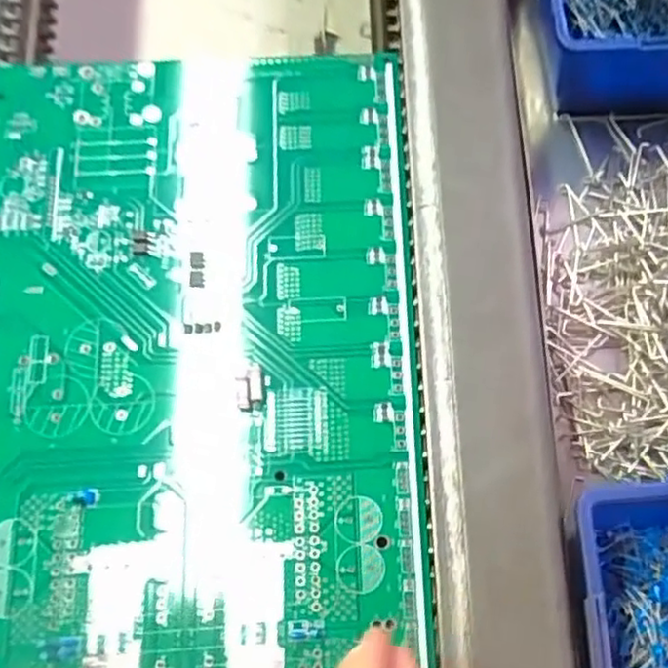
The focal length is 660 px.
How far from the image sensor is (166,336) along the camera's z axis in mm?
296

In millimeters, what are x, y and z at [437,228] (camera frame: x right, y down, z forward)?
(47, -43, 286)

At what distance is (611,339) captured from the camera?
1.032 feet

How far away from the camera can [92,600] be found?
0.262 meters

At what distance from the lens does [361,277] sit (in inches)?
11.56

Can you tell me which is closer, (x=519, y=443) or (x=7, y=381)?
(x=519, y=443)

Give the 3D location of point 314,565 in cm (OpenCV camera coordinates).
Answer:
(-0.6, 9.1, 25.6)

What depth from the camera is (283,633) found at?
9.76 inches

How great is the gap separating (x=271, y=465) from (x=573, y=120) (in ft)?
0.821

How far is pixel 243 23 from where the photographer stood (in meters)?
0.483

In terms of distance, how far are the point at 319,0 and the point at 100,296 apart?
0.292 meters

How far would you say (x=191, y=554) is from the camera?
0.863 feet

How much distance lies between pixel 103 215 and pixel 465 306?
6.47 inches

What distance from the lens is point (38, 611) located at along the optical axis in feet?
0.861

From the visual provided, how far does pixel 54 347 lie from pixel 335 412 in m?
0.121

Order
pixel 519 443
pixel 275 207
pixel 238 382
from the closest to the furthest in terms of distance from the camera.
pixel 519 443 < pixel 238 382 < pixel 275 207

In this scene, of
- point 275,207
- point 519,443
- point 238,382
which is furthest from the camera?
point 275,207

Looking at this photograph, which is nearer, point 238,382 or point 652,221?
point 238,382

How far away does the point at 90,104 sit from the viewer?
1.110ft

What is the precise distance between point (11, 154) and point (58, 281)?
6.8cm

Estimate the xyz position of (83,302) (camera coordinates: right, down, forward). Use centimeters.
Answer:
(-10.2, -1.1, 30.4)

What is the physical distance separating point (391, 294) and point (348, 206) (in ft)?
0.151

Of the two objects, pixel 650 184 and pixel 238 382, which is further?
pixel 650 184
